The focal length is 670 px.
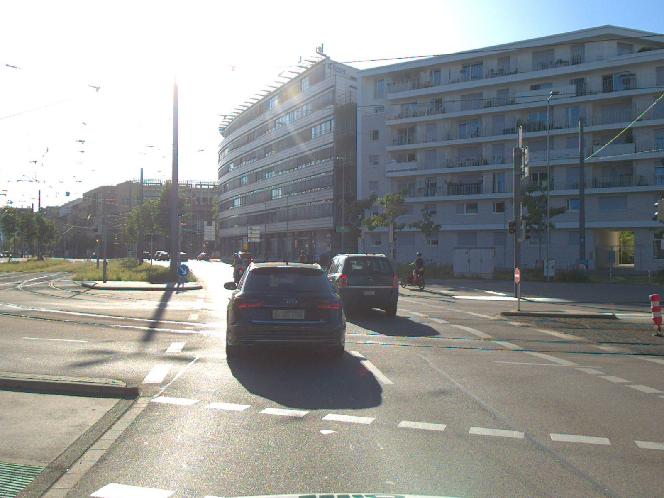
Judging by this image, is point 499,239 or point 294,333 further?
point 499,239

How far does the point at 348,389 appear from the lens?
8.09 meters

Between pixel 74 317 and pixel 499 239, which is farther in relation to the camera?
pixel 499 239

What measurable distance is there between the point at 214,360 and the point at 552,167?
60673mm

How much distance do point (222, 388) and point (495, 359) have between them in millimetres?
4876

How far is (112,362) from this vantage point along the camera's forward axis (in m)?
10.2

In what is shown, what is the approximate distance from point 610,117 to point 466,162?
14.3m

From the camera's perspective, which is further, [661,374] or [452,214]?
[452,214]

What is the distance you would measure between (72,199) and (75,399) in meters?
45.6

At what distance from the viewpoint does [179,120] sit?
134 ft

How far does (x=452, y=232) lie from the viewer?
71308mm

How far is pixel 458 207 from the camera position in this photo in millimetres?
70683

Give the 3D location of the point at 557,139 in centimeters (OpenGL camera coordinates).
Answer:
(2161, 1005, -6474)

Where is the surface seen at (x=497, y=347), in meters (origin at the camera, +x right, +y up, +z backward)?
(3.09, -1.75, -12.63)

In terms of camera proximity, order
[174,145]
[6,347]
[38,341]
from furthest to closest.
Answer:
[174,145], [38,341], [6,347]

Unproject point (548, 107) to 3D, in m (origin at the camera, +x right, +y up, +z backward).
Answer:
(20.88, 13.02, -65.12)

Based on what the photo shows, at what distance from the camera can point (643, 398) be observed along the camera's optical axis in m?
7.78

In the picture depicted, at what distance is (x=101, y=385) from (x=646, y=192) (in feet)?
201

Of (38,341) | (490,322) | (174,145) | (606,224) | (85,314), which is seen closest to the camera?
(38,341)

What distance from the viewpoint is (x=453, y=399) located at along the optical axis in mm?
7439

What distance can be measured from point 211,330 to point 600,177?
56.6m

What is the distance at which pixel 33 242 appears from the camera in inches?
3105

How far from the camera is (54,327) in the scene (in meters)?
15.4
